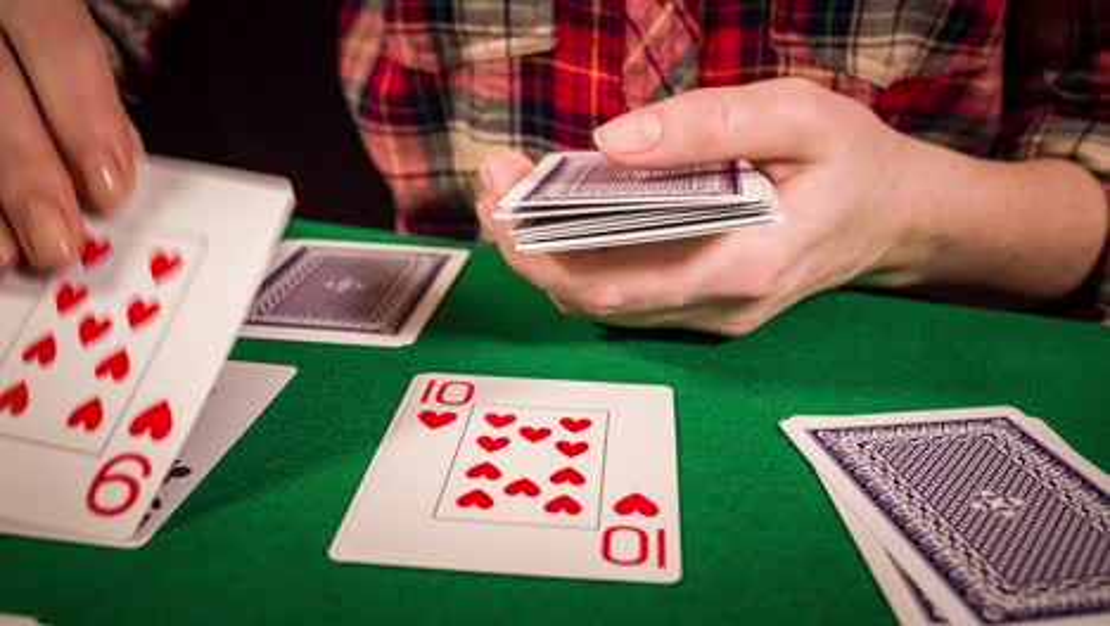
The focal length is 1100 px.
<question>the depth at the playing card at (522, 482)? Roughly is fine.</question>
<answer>About 0.22m.</answer>
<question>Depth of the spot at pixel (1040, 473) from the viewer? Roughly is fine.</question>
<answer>About 0.22m.</answer>
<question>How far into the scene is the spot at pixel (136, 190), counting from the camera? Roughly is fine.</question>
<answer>About 0.23m.</answer>
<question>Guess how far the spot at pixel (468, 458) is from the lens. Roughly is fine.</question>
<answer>About 0.22m.</answer>
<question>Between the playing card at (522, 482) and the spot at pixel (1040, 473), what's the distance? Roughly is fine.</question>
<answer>About 0.10m.</answer>
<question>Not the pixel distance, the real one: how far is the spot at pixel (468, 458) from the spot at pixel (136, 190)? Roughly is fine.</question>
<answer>About 0.09m.</answer>
